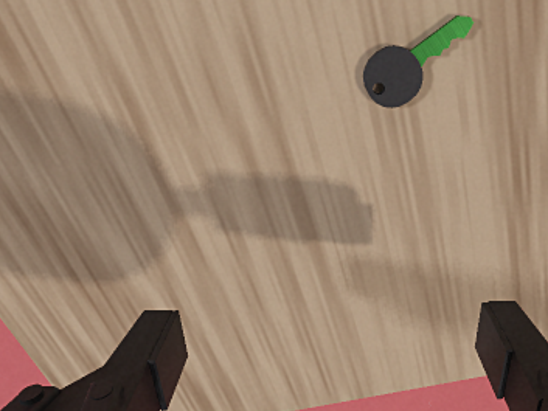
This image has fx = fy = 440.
How far is the key at x=409, y=64 located from pixel x=204, y=2? (Unit: cm) Tell me briefly.

Just about 6.7cm.

For this photo, is pixel x=114, y=334 or the key at x=409, y=64 closer to the camera? Tell me briefly.

Pretty sure it's the key at x=409, y=64.

Measure pixel x=455, y=98 to pixel x=238, y=298, straight line. (Unit: cm) Tell me briefly.

Looks like 11.8cm.

Give me the range from the camera to pixel x=455, y=98. (Unit: cm) Tell me briefly.

Somewhere near 14.4cm.

